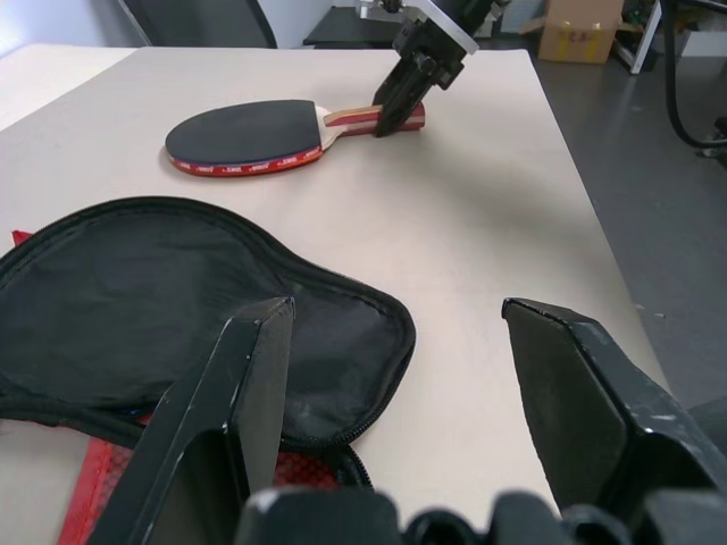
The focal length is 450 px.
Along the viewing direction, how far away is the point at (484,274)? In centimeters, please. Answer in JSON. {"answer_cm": 30.0}
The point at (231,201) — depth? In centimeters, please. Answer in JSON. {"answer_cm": 37.8}
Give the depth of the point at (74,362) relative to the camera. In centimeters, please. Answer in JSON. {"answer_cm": 24.3}
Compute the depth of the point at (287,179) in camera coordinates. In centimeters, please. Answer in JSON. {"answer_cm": 40.0}
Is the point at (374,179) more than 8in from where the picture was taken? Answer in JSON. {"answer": true}
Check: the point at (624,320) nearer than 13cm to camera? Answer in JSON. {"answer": false}
